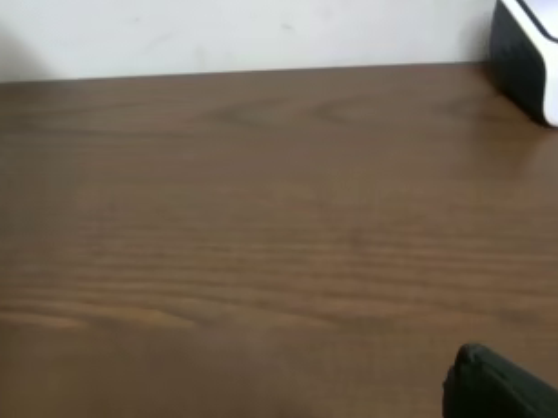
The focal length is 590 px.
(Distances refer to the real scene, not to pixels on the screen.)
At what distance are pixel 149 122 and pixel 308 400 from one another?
1.045 feet

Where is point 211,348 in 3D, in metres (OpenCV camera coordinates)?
(-0.037, 0.073, 0.315)

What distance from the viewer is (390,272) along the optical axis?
364 mm

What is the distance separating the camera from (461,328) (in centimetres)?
33.0

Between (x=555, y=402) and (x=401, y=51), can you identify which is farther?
(x=401, y=51)

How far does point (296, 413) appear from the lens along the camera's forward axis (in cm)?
28.6

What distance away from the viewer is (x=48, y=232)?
1.287 ft

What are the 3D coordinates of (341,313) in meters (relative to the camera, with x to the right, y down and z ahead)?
(0.033, 0.057, 0.336)

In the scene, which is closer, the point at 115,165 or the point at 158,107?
the point at 115,165

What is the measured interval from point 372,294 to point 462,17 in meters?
0.37

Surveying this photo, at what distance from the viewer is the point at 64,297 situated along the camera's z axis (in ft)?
1.12

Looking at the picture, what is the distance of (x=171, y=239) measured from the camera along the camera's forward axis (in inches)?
15.27

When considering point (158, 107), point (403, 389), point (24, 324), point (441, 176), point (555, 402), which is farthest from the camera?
point (158, 107)

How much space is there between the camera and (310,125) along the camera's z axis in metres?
0.52

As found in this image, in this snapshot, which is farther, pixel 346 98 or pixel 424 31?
pixel 424 31

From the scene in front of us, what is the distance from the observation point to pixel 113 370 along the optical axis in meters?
0.30

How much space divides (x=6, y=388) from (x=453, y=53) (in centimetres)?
52.0

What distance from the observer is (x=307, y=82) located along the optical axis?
1.938ft

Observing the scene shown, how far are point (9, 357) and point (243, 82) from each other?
0.37 m

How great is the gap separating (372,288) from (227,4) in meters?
0.35

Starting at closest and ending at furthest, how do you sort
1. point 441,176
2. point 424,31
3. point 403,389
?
1. point 403,389
2. point 441,176
3. point 424,31

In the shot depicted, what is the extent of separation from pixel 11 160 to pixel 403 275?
32.7 cm

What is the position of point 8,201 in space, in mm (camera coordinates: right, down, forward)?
(-205, -5, 422)
